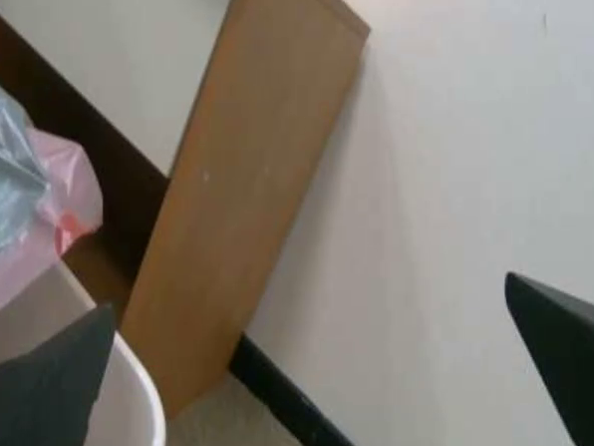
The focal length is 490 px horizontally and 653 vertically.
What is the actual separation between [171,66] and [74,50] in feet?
0.350

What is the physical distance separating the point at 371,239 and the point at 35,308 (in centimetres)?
48.8

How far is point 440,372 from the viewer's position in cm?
66.9

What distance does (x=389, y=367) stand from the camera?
0.696 m

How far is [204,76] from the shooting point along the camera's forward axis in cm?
38.7

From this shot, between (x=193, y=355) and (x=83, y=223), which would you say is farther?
(x=193, y=355)

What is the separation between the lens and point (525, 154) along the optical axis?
60.6 cm

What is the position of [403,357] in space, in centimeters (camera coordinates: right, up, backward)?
(14.9, -14.3, -68.7)

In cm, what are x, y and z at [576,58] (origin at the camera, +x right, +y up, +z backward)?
(32.1, 14.1, -57.9)

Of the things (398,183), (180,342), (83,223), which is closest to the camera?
(83,223)

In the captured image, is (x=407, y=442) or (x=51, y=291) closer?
(x=51, y=291)

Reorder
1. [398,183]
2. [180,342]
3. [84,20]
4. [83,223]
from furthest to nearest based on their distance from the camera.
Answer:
[398,183]
[180,342]
[84,20]
[83,223]

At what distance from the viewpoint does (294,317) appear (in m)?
0.745

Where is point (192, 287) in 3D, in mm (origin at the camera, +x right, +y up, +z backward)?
(-111, -52, -512)

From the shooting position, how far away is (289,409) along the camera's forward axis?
0.763 m

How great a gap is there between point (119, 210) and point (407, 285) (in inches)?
17.92

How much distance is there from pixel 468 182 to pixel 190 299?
1.204 ft

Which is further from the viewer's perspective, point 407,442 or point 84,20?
point 407,442

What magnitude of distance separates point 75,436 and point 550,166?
0.615m

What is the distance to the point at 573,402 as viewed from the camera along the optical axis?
0.101 meters

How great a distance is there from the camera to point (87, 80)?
0.428m

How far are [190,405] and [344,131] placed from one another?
1.213 feet

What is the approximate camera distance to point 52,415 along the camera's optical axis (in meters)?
0.092
